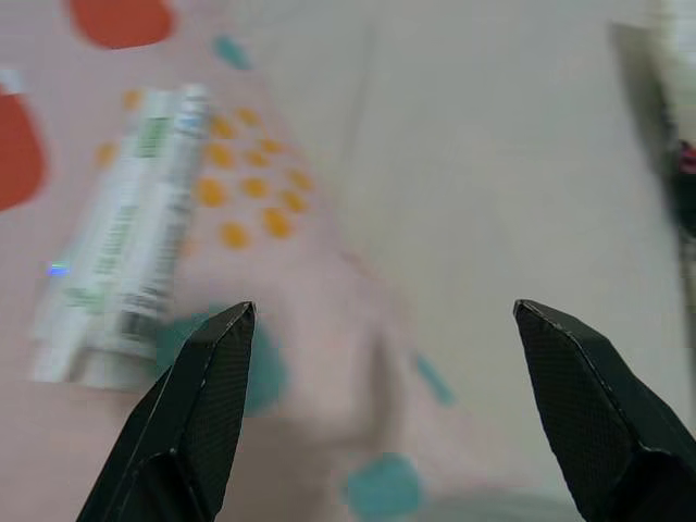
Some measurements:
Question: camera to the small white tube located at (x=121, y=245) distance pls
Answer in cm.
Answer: 17.6

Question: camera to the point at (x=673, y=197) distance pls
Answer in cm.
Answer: 43.9

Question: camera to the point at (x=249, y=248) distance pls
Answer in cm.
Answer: 19.7

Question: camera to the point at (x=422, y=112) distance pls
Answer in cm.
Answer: 42.6

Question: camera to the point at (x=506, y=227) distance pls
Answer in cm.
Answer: 39.0

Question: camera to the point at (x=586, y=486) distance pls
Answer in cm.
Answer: 7.9

